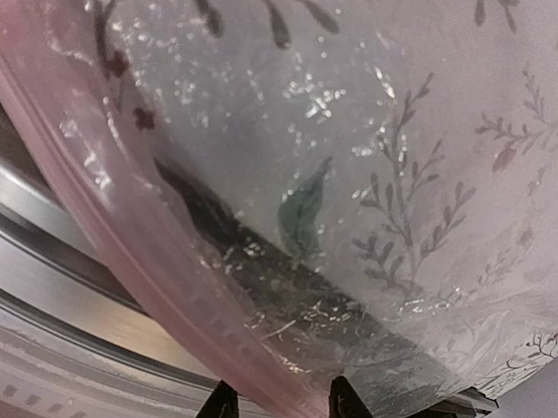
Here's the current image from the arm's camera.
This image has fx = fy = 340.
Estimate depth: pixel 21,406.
It's about 10.5 cm away.
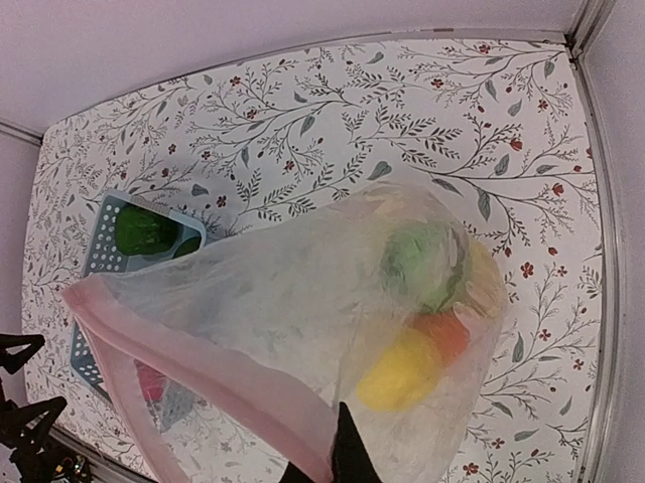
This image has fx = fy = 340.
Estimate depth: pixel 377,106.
It's about 41.3 cm away.
